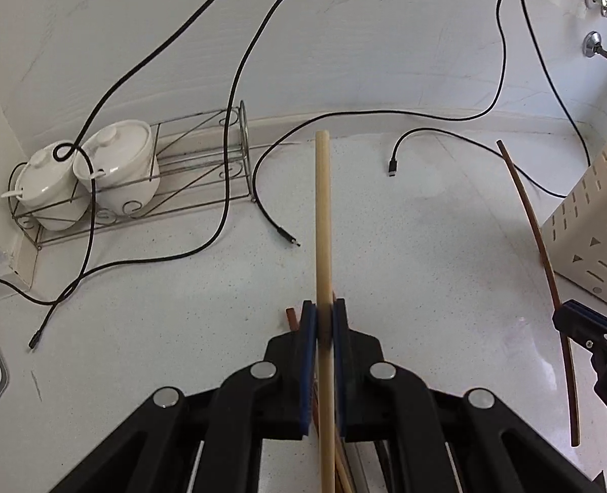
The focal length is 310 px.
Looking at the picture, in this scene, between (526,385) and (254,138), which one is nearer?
(526,385)

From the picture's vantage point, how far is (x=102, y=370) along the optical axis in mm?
237

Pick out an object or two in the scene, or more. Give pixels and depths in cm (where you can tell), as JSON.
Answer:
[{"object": "dark brown chopstick", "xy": [535, 230]}, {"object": "pale chopstick", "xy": [323, 221], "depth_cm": 13.3}, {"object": "speckled counter", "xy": [180, 302], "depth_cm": 28.3}]

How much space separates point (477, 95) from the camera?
410 mm

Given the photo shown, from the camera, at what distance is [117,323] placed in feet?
0.87

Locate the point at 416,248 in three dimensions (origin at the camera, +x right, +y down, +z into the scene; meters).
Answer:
(0.123, 0.002, 0.324)

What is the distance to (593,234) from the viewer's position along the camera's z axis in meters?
0.23

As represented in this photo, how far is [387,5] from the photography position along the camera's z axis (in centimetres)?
27.3

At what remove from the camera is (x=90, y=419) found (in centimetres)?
20.8

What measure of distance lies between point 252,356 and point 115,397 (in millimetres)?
142

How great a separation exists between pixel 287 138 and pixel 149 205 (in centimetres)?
20.1

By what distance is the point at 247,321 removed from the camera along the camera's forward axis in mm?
276

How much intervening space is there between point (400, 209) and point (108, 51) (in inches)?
15.31

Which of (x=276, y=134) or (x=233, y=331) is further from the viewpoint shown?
(x=276, y=134)

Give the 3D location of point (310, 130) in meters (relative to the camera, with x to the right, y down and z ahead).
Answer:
(0.008, -0.157, 0.404)

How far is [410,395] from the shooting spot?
0.212 feet

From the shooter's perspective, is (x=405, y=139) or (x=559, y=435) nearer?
(x=559, y=435)

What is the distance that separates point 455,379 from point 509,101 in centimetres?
48.9
